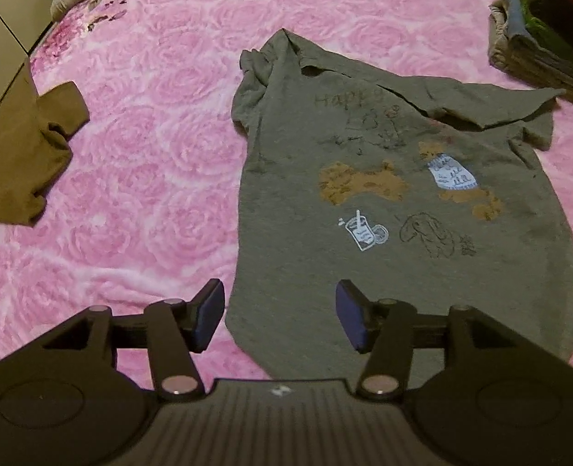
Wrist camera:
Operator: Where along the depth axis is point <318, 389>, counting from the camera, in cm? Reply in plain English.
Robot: 6.6 centimetres, roughly.
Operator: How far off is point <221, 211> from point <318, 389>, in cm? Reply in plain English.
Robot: I get 38.3 centimetres.
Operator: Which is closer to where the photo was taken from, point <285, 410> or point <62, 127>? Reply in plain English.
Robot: Point <285, 410> is in front.
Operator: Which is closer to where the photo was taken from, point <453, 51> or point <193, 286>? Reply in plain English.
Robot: It looks like point <193, 286> is nearer.
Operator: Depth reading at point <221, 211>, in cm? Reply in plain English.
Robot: The camera is 43.4 centimetres from point <221, 211>.
